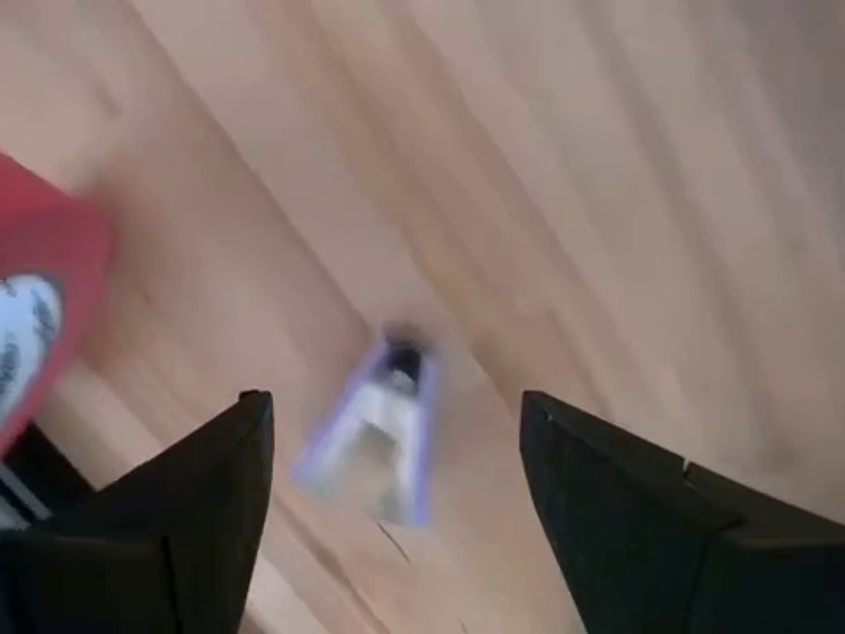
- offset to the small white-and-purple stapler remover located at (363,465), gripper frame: left by 6 millimeters, then down by 57 millimeters, then forward by 69 millimeters
